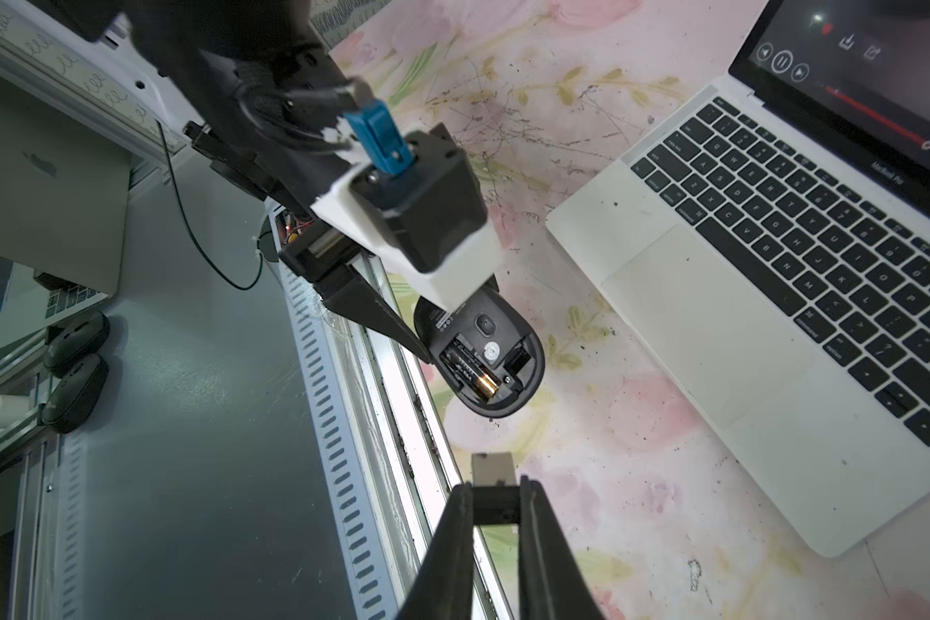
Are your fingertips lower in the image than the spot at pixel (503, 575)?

no

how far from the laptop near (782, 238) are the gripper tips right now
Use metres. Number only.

0.307

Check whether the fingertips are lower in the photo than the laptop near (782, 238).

yes

